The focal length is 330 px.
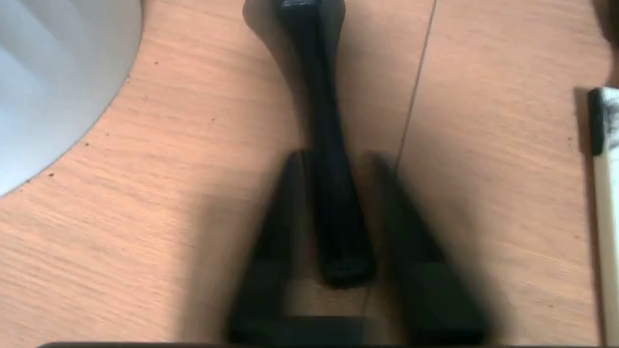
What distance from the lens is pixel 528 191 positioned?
6.12 inches

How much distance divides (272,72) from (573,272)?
6.68 inches

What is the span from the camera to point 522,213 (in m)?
0.151

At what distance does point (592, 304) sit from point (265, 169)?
0.155 m

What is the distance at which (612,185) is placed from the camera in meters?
0.142

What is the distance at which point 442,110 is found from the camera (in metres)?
0.168

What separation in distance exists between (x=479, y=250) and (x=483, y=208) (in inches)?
0.82

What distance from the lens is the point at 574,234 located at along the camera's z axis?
146 mm

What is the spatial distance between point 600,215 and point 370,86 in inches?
4.85

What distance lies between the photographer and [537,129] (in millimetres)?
163

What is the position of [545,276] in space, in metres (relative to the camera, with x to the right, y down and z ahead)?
(0.104, 0.045, 0.141)

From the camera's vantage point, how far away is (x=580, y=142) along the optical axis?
16.0 cm

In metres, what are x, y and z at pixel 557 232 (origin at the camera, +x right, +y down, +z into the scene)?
(0.114, 0.027, 0.147)

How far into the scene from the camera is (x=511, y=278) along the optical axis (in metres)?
0.141
